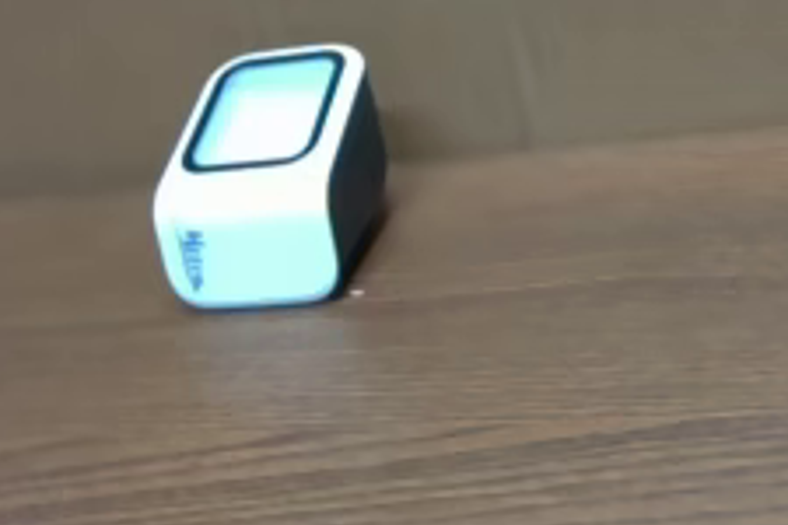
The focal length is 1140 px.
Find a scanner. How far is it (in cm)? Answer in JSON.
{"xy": [271, 187], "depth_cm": 52.3}
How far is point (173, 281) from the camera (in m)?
0.545
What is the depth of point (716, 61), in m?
0.619
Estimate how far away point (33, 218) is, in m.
0.708
